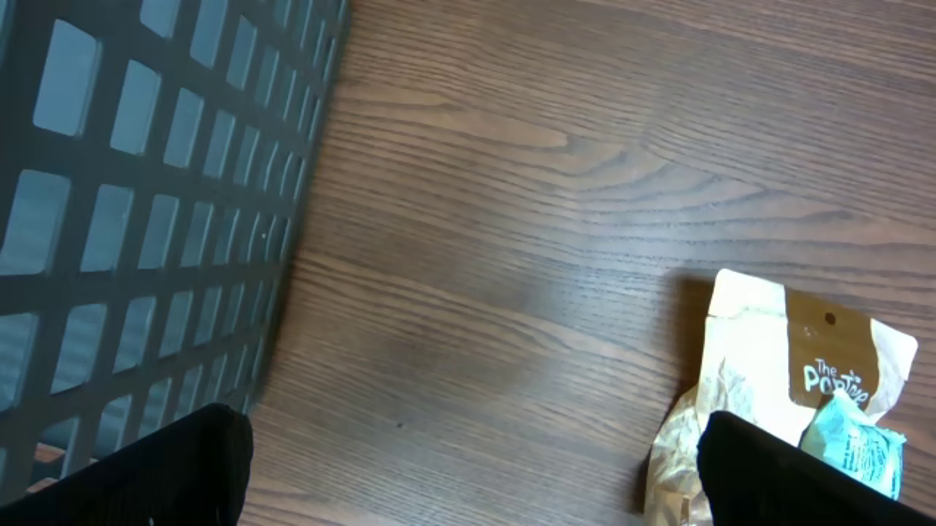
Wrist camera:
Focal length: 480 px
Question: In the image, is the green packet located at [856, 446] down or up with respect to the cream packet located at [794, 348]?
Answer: down

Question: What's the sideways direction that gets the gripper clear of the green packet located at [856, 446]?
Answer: left

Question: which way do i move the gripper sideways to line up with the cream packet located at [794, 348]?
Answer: right

